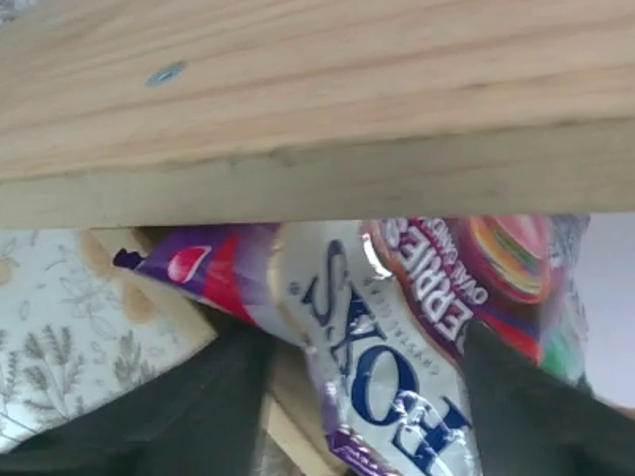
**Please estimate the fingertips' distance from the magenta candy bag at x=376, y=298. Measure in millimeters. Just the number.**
13

